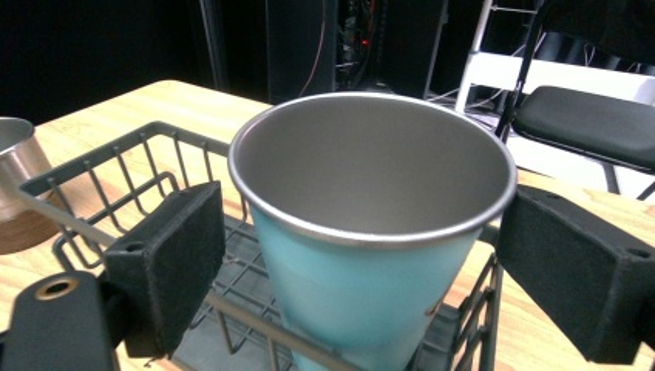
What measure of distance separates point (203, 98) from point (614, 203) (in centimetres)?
54.3

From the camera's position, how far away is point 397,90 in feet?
6.02

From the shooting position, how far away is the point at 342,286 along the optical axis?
0.09m

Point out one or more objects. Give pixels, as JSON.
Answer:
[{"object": "teal cup", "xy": [371, 232]}]

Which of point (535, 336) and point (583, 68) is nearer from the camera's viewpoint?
point (535, 336)

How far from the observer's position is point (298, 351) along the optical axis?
115 millimetres

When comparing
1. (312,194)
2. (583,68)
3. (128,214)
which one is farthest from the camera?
(583,68)

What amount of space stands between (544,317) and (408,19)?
5.471 feet

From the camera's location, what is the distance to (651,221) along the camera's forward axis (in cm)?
31.9

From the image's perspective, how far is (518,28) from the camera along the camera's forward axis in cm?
163.3

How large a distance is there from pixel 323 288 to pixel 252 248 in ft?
0.50

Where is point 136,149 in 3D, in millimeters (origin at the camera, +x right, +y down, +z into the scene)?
(-226, -43, 397)

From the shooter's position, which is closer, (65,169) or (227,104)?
(65,169)

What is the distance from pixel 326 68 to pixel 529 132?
33.52 inches

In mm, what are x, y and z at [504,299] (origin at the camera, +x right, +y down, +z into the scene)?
(130, 84, 245)

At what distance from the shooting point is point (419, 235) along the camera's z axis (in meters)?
0.07

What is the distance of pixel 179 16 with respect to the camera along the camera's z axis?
1319 millimetres

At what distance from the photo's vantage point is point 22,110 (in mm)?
984
